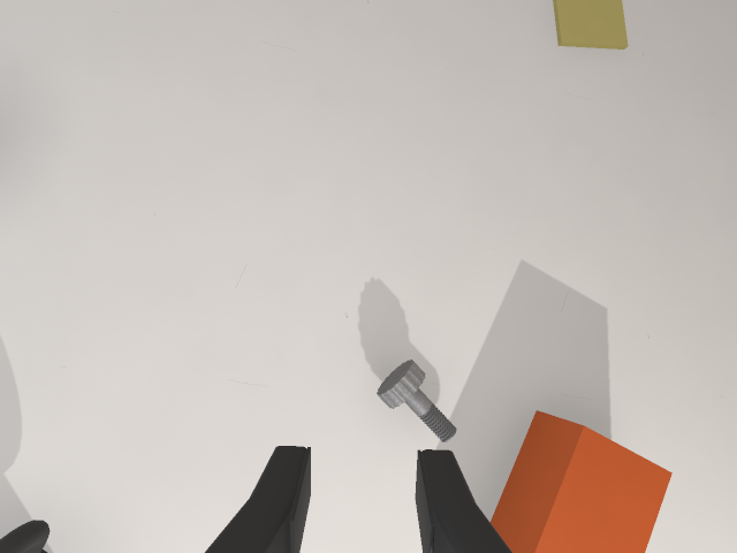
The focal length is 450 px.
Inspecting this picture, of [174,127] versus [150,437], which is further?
[174,127]

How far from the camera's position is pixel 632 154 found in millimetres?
323

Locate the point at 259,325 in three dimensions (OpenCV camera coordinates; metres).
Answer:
(-0.064, 0.029, 0.263)

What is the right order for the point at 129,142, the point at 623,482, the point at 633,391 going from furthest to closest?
the point at 633,391
the point at 129,142
the point at 623,482

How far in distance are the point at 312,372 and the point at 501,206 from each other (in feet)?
0.539

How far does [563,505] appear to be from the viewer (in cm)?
23.4

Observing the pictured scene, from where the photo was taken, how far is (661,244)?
1.045 ft

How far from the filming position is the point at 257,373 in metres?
0.259

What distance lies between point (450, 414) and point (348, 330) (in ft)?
0.271

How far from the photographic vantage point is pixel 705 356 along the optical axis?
0.314m

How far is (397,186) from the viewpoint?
288 millimetres

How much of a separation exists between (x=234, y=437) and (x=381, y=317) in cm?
10.9

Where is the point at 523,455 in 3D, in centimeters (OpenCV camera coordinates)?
(9.6, 11.1, 27.6)

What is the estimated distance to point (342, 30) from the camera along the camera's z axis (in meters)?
0.294

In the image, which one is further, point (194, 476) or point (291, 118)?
point (291, 118)

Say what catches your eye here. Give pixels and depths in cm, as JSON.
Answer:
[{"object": "block", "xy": [578, 493], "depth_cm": 23.6}, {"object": "bolt", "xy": [409, 392], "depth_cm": 24.5}, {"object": "tile", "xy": [591, 23], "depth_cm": 32.5}]

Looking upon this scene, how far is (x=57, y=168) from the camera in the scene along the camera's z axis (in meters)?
0.253

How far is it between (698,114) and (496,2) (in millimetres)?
175
